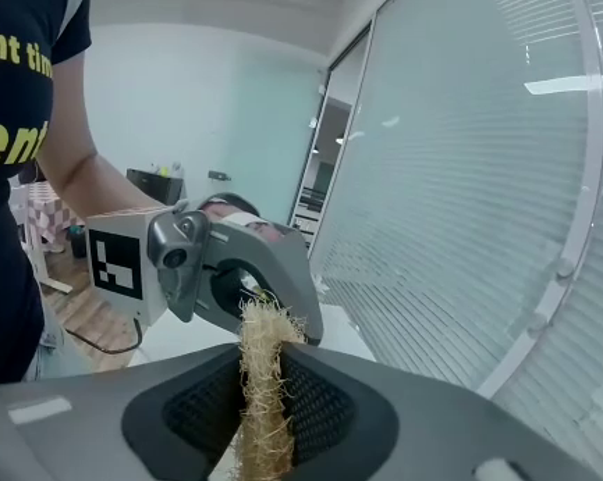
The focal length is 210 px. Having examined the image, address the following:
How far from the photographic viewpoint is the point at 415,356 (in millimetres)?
494

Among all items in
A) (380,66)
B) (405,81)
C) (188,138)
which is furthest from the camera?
(188,138)

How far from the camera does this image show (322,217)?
131.4cm

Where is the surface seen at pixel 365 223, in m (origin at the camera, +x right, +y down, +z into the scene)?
(0.267, -0.072, 0.869)

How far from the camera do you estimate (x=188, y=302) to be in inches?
6.28

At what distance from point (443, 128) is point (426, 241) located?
34.1 centimetres

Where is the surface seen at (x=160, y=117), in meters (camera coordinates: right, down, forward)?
(-1.305, -1.199, 1.549)

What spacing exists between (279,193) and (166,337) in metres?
1.878

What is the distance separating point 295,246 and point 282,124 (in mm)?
2096

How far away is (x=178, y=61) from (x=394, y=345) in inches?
102.74

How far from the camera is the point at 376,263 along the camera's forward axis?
752 mm

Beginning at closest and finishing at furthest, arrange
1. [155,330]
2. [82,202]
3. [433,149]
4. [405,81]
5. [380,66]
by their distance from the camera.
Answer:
[82,202], [155,330], [433,149], [405,81], [380,66]

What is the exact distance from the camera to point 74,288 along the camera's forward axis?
108.5 cm

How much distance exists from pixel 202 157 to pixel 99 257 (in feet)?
6.661

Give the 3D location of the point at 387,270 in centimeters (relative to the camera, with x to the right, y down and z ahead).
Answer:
(29.0, 9.9, 69.0)

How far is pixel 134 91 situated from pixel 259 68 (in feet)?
4.138

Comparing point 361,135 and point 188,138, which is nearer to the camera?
point 361,135

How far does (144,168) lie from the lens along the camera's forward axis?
1.654 metres

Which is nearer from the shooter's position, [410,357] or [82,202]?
[82,202]

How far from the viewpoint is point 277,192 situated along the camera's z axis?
2.118 meters

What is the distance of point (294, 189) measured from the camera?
215.8cm

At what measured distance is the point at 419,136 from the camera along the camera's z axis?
63.4 cm

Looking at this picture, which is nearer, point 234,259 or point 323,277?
point 234,259
